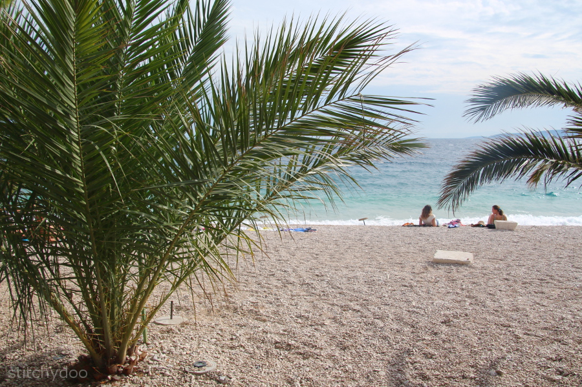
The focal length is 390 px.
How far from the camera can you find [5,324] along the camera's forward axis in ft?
11.6

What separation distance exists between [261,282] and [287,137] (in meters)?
3.49

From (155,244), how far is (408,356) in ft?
7.07

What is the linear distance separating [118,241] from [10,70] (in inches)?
36.8

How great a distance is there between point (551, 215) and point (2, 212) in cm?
2504

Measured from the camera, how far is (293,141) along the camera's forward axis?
1.80 metres

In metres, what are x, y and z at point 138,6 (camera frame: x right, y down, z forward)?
(-0.83, -1.02, 2.12)

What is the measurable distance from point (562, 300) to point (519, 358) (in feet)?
5.81

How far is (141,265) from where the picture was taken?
7.66ft

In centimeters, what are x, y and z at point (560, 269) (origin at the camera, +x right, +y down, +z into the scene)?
(382, 108, 552)

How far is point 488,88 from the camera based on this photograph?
5.07 m

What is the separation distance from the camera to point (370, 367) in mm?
2895

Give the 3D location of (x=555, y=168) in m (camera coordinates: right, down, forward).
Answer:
(2.74, -0.26, 4.03)

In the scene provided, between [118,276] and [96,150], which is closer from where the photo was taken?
[96,150]

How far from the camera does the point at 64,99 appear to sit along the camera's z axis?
5.39 ft

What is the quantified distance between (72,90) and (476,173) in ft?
15.1

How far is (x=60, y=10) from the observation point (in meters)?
1.50

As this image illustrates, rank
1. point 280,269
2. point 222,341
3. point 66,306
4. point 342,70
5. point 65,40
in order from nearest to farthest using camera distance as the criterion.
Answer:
point 65,40, point 342,70, point 222,341, point 66,306, point 280,269

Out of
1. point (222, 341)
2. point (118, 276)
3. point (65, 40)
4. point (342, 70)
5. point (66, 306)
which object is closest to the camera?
point (65, 40)

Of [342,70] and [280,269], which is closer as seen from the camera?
[342,70]

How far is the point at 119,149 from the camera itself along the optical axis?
211cm

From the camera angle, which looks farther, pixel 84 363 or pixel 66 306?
pixel 66 306

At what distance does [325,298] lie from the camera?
4367 millimetres
